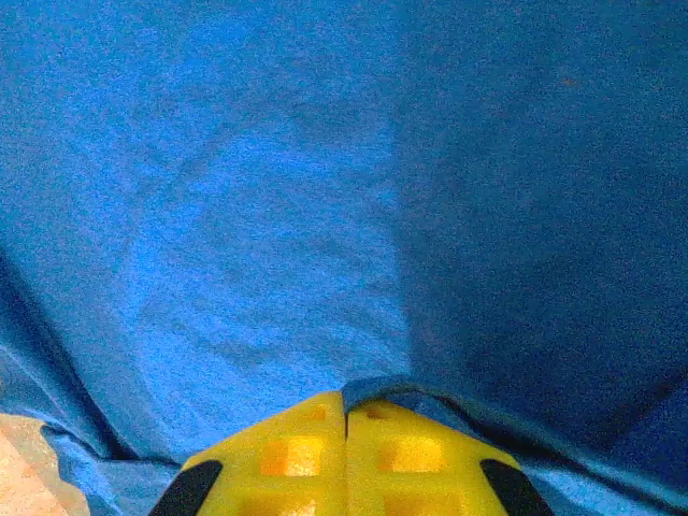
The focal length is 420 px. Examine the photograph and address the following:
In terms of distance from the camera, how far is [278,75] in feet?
0.375

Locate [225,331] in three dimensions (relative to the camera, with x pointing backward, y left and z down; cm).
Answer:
(-18.3, 5.4, 3.4)

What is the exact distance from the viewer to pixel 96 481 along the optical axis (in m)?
0.371

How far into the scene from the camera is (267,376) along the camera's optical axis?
0.182 m

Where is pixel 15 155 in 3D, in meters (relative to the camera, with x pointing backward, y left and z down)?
(-0.203, 0.162, -0.048)

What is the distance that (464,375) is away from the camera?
127 mm

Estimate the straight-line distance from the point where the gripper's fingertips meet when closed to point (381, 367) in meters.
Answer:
0.053

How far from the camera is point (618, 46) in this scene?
77 mm

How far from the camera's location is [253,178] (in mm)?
135

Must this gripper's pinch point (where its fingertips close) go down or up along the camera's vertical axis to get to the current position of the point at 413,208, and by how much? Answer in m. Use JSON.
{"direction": "up", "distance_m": 0.048}

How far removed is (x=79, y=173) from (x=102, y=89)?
5.0 cm

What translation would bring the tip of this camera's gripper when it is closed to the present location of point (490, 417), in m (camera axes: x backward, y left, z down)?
(-0.025, -0.040, 0.011)

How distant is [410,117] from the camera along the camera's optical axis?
10.2 cm

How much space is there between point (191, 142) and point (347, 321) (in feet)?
0.264

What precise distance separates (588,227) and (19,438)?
63.8 cm

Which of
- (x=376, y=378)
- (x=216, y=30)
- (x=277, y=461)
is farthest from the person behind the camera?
(x=376, y=378)

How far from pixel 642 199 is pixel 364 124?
0.065 meters

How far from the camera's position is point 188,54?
125mm

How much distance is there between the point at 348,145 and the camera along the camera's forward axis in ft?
0.372

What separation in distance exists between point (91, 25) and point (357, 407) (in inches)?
5.89

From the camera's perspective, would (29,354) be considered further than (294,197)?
Yes

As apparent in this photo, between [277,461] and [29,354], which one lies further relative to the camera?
[29,354]

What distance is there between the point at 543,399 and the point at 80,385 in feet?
1.013

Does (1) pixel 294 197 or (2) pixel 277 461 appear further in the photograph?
(1) pixel 294 197

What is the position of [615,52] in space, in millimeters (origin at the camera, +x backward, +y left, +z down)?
(-78, -50, -38)

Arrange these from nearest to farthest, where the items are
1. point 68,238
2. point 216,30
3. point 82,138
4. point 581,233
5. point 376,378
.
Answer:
point 581,233 → point 216,30 → point 376,378 → point 82,138 → point 68,238

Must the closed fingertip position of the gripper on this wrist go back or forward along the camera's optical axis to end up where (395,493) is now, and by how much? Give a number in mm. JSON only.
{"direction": "back", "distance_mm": 36}
